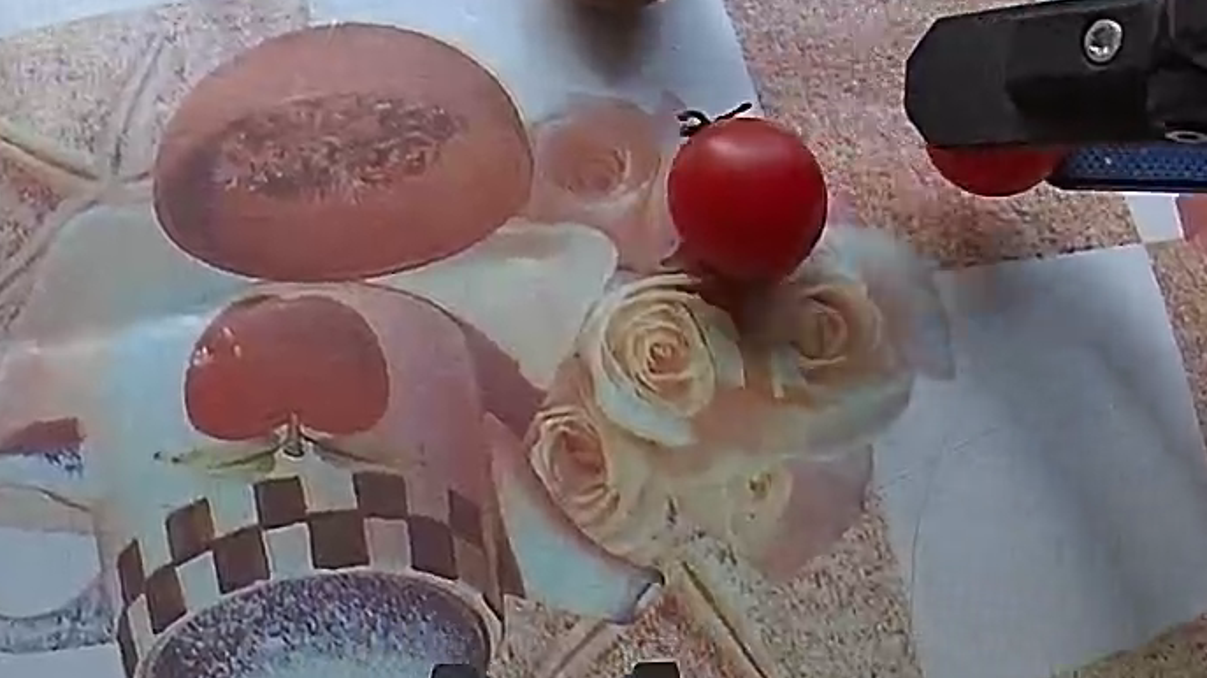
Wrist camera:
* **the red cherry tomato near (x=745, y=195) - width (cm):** 2.1
